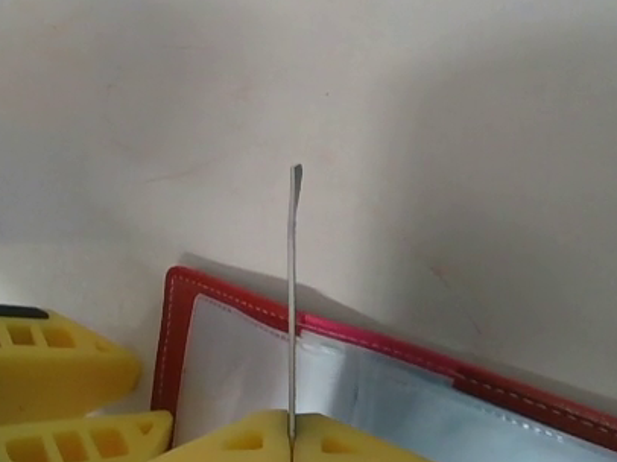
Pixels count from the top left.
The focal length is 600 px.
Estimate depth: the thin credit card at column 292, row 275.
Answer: around 166mm
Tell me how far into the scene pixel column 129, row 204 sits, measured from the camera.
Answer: around 217mm
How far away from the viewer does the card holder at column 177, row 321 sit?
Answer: around 198mm
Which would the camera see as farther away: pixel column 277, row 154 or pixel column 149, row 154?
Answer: pixel column 149, row 154
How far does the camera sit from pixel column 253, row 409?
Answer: around 178mm
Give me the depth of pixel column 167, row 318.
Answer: around 200mm
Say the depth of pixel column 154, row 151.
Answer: around 211mm
